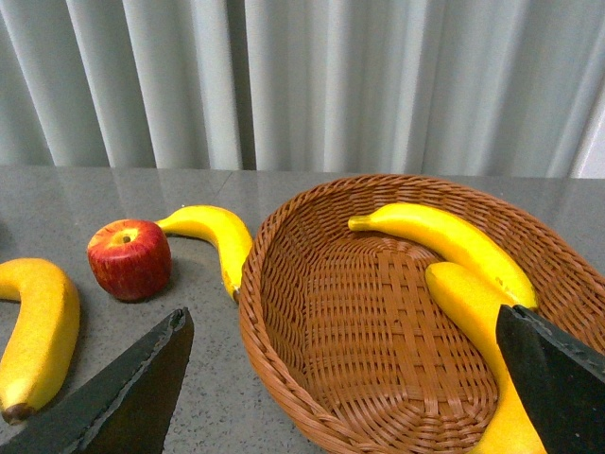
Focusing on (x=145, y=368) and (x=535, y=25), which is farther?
(x=535, y=25)

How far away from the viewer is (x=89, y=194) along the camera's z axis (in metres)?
0.56

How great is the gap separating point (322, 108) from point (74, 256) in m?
0.41

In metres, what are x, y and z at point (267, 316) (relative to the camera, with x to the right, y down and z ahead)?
(-0.025, 0.059, 0.262)

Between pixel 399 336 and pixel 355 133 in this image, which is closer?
pixel 399 336

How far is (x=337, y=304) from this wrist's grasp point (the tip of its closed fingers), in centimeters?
22.9

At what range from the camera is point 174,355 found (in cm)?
8.8

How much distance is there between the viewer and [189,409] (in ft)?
0.83

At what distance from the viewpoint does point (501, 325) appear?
0.326 feet

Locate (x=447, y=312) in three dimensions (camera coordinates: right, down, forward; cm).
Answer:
(11.8, 6.6, 30.6)

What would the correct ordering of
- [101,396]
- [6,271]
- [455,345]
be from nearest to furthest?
[101,396]
[455,345]
[6,271]

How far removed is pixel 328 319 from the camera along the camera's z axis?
30.8cm

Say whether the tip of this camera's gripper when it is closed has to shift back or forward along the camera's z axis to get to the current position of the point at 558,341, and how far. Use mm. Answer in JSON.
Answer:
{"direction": "back", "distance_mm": 19}

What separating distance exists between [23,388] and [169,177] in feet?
1.41

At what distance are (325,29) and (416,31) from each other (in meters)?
0.13

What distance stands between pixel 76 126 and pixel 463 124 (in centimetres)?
65.8

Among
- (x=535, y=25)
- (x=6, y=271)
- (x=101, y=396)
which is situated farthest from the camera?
(x=535, y=25)

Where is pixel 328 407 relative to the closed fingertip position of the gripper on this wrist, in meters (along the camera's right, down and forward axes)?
(0.008, 0.089, 0.138)

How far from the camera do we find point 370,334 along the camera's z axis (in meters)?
0.29

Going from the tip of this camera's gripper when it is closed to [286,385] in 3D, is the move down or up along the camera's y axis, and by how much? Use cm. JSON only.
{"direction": "down", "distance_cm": 5.6}

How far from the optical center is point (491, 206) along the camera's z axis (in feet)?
1.24

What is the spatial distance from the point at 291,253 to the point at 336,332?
8.8cm

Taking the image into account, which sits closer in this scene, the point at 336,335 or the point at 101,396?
the point at 101,396

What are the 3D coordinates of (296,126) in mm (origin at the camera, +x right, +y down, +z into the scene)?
(-12, -177, 633)

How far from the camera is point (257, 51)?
550 millimetres

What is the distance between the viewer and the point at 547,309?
29.7 centimetres

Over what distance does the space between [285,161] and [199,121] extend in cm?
16.4
